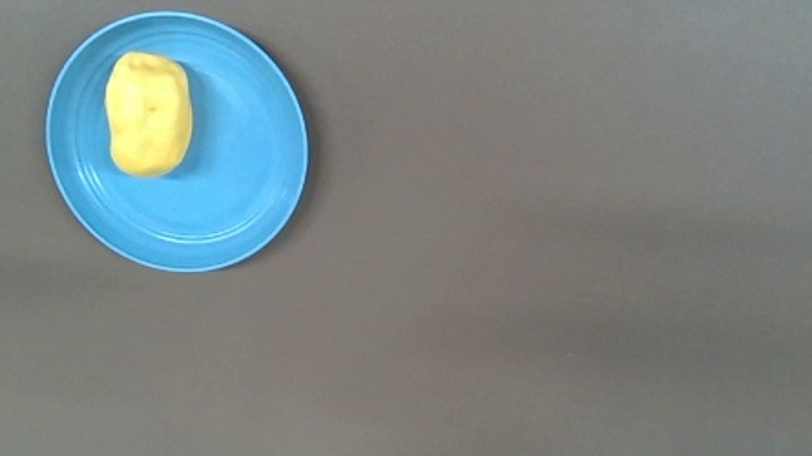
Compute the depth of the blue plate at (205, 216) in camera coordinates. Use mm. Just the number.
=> 567
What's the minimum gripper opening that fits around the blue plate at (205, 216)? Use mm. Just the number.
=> 197
